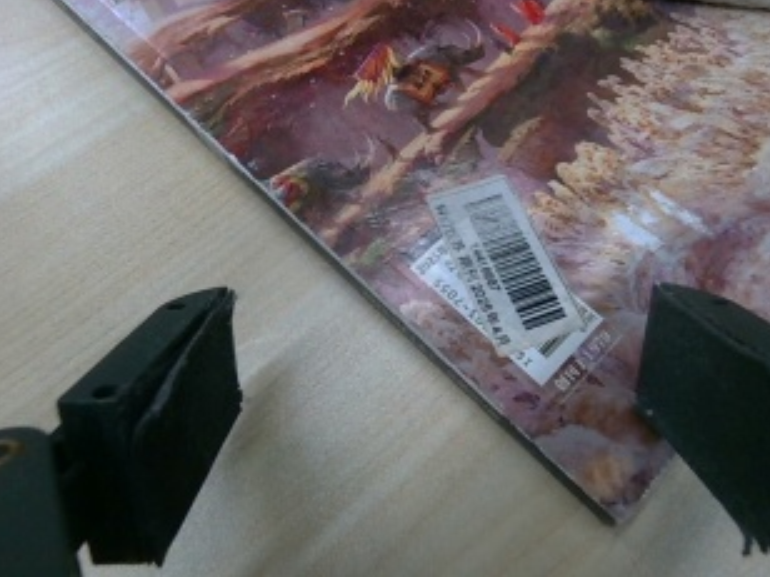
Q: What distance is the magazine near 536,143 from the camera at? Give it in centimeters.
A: About 12.9 centimeters
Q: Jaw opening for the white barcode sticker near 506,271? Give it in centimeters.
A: About 1.9 centimeters
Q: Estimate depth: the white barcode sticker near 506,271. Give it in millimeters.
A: About 115 millimeters
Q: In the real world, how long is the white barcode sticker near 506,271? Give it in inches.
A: About 1.5 inches
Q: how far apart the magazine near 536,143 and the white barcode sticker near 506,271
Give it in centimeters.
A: About 3.5 centimeters
